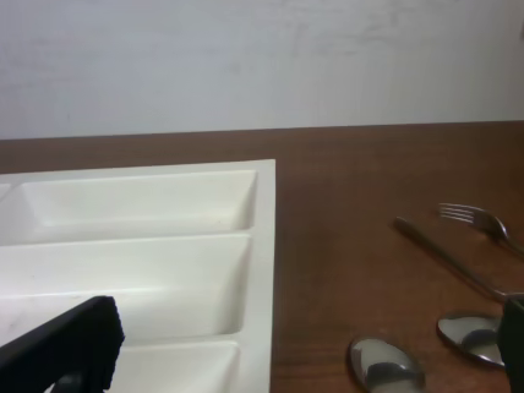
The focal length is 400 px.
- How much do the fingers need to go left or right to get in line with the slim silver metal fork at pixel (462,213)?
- The side offset from the fingertips to the slim silver metal fork at pixel (462,213) works out to 0.162 m right.
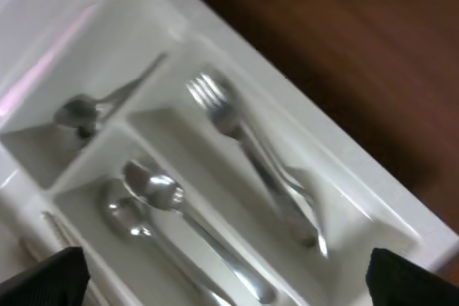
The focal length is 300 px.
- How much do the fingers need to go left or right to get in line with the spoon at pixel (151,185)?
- The side offset from the fingertips to the spoon at pixel (151,185) works out to 0.072 m left.
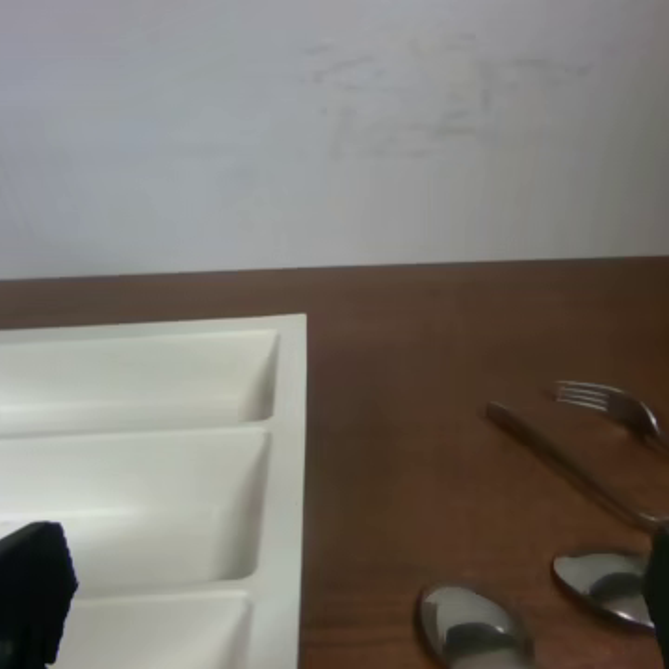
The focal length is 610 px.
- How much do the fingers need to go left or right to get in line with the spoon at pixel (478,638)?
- The side offset from the fingertips to the spoon at pixel (478,638) works out to 0.055 m right.
